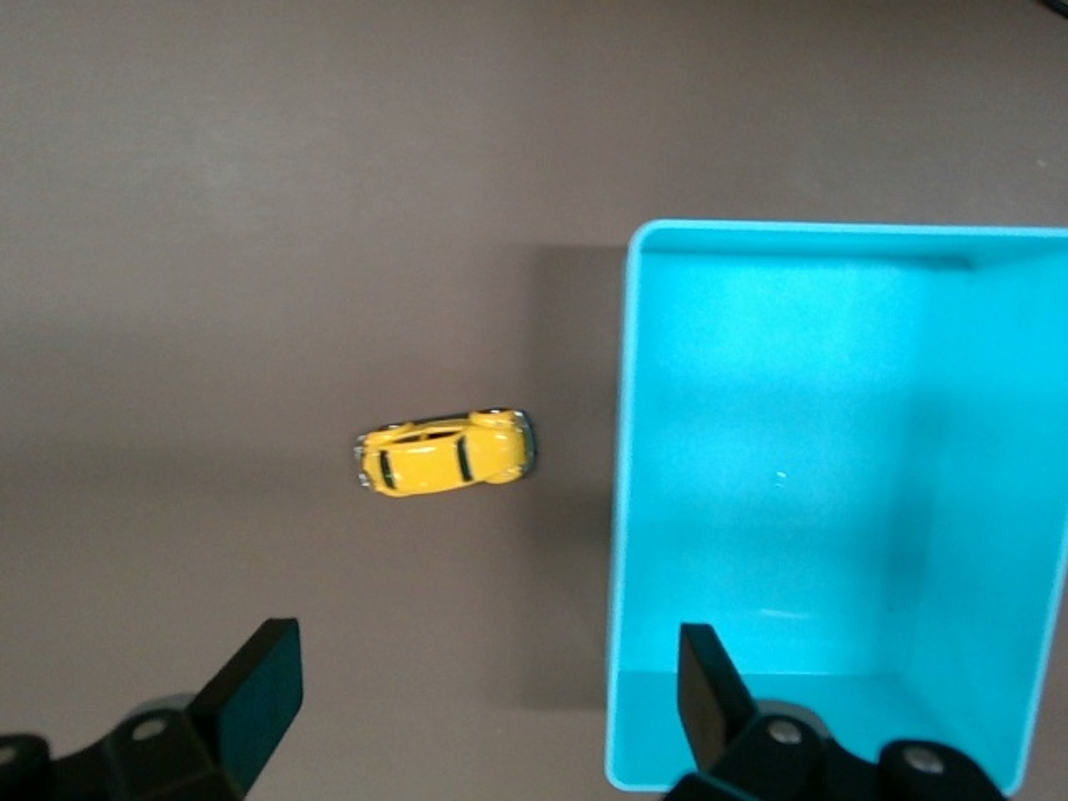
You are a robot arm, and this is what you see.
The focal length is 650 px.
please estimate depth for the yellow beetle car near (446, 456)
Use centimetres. Roughly 39.6 cm
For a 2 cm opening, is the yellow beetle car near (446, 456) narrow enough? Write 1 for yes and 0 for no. 0
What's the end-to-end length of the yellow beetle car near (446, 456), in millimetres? Roughly 112 mm
